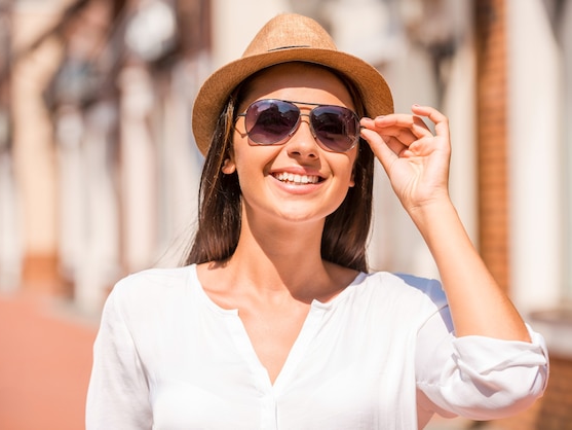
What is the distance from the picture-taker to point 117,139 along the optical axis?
44.7ft

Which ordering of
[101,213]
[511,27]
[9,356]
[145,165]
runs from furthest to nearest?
[101,213]
[145,165]
[9,356]
[511,27]

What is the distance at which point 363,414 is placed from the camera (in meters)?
1.83

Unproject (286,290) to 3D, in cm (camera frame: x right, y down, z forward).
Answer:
(0, 20, 214)

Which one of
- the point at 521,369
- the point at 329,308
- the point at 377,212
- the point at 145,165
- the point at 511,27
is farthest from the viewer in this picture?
the point at 145,165

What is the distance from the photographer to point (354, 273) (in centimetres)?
224

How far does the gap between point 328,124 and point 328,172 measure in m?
0.12

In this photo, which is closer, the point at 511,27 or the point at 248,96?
the point at 248,96

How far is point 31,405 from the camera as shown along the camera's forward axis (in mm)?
6804

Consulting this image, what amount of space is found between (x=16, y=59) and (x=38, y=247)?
434 centimetres

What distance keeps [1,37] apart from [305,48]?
71.4 ft

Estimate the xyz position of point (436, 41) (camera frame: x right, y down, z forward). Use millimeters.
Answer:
(1071, -1228, 5694)

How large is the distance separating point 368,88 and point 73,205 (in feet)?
48.7

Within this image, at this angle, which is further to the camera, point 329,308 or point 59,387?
point 59,387

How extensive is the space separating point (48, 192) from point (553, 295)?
15.3 metres

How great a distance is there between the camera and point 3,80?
2183 centimetres

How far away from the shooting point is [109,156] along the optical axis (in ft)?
46.7

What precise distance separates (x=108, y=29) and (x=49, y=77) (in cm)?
499

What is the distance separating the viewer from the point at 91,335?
34.3 feet

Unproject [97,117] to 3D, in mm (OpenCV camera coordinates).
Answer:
(-3371, -1731, 14278)

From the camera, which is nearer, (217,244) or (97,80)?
(217,244)

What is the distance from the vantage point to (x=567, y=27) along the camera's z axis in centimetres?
507

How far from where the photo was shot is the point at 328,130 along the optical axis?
2.01 meters
